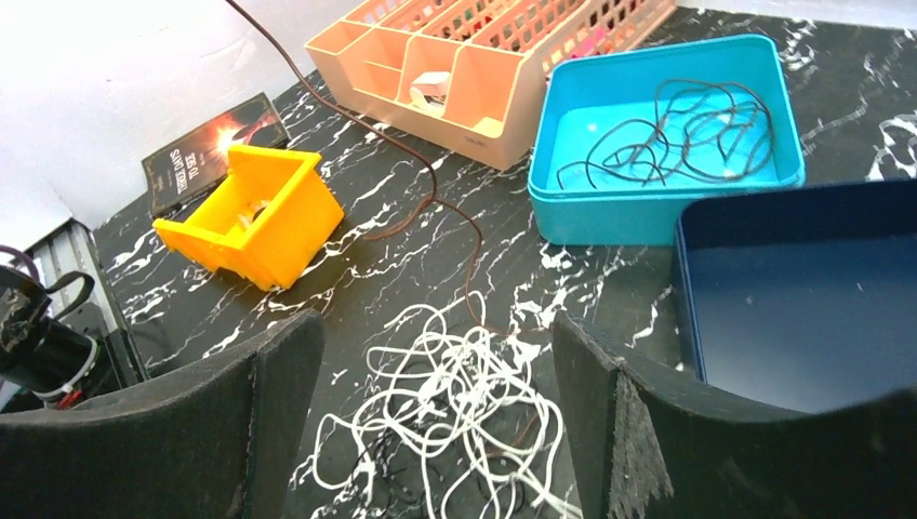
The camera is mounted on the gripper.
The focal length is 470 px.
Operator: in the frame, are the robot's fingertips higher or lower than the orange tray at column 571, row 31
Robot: Lower
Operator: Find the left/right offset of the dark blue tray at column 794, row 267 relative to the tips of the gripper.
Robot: 23.7 centimetres right
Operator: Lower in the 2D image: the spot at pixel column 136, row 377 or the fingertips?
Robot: The spot at pixel column 136, row 377
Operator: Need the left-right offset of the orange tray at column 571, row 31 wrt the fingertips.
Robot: 12.1 centimetres right
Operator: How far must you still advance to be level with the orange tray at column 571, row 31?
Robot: Approximately 37.5 centimetres
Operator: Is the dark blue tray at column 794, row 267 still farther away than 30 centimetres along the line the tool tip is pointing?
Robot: No
